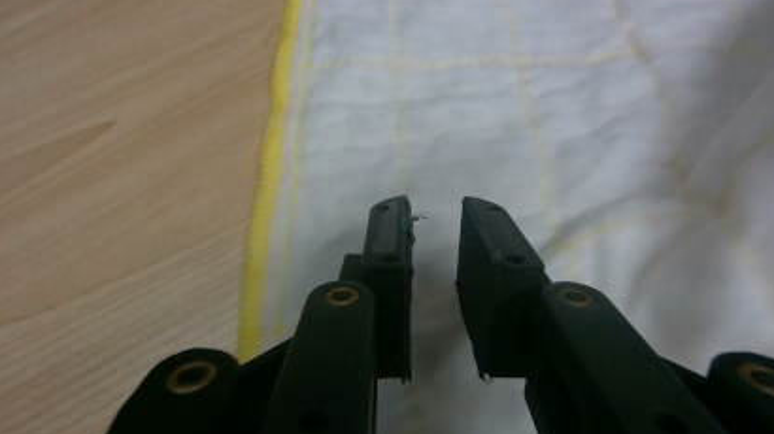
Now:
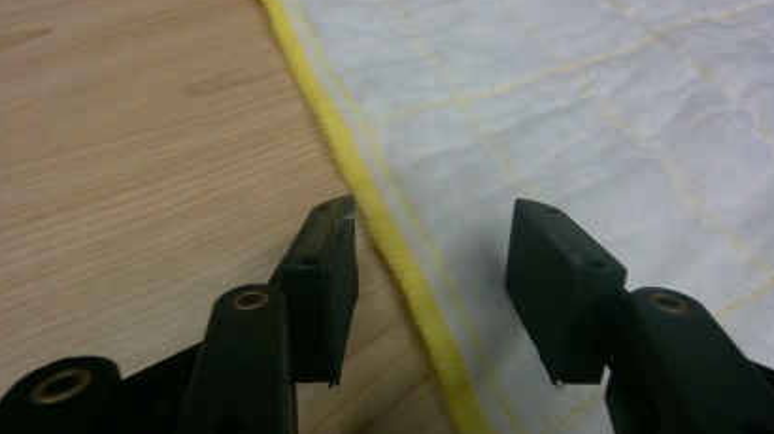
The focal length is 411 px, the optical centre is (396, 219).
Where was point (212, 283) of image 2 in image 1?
hidden
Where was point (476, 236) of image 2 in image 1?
hidden
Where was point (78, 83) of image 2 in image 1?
[154, 179]
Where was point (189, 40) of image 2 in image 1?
[250, 114]
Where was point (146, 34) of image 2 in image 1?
[206, 113]
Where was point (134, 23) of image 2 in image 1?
[192, 102]
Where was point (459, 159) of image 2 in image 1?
[548, 218]
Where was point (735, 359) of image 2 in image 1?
on the gripper
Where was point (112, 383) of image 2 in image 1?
on the gripper
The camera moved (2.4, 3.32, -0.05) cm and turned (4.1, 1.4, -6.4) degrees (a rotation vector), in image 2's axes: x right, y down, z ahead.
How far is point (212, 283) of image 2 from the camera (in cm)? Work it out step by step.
Match in image 1: hidden, so can't triangulate
Estimated depth ≈ 10.6 cm
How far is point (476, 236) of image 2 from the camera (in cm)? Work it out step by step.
Match in image 1: hidden, so can't triangulate
Estimated depth ≈ 11.7 cm
